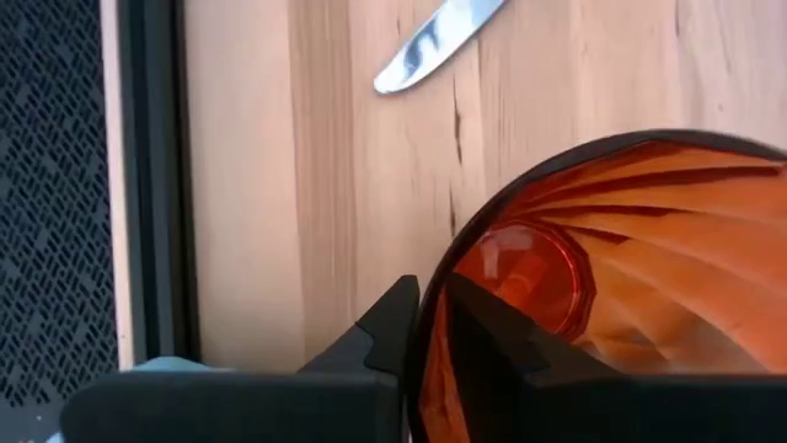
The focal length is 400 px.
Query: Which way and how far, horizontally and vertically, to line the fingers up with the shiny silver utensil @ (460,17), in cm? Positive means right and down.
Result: +1.8, -8.2
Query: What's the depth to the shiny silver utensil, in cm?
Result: 17.4
